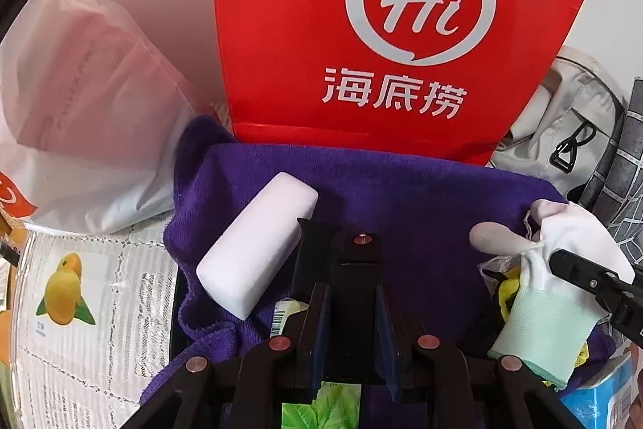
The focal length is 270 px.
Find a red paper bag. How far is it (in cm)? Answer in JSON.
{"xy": [379, 30], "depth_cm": 12.3}
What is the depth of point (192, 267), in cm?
13.2
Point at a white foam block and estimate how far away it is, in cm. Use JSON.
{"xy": [241, 264], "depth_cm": 12.3}
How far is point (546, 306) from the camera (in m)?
0.15
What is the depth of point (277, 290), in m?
0.17
